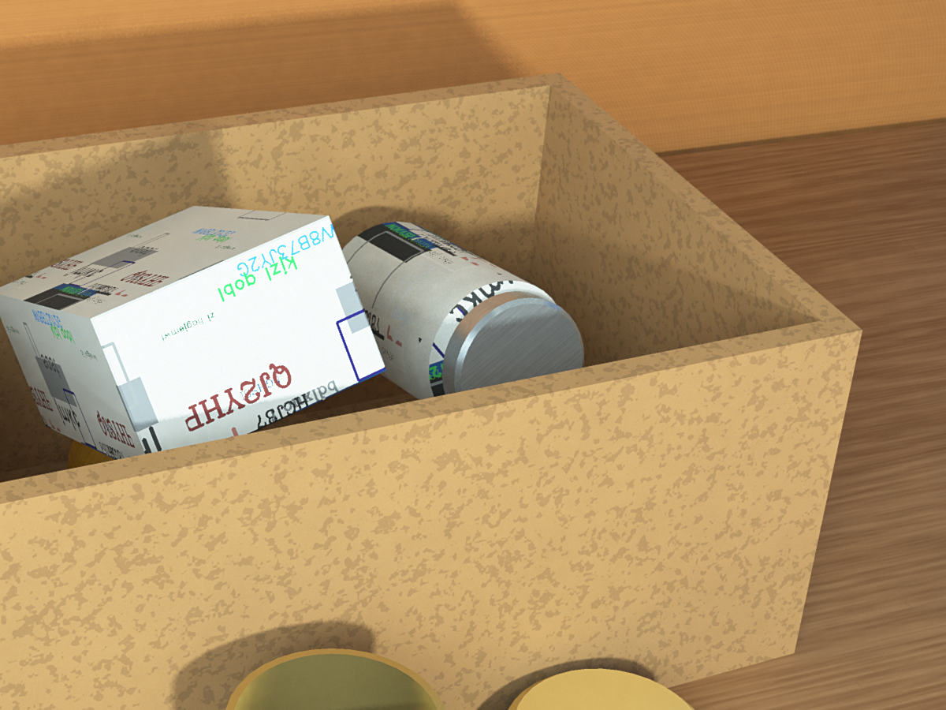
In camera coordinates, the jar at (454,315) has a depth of 90.9 cm.
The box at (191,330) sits 79.6 cm from the camera.
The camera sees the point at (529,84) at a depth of 105.3 cm.
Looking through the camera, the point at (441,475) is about 81.0 cm away.
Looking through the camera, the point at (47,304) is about 84.6 cm away.
